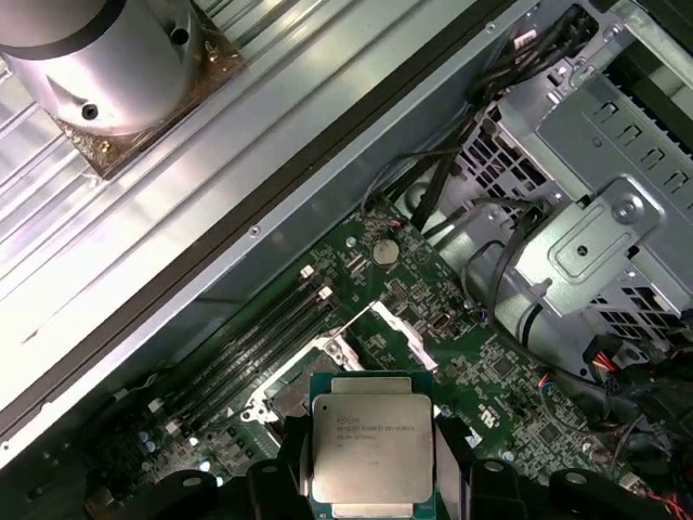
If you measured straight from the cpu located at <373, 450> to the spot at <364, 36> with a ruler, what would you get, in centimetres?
34.7 cm
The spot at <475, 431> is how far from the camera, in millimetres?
316 mm
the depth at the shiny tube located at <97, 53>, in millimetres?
281 mm
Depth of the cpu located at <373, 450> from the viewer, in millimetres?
146 mm
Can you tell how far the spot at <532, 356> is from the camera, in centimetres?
31.2 cm
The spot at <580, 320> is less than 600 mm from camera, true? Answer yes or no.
Yes
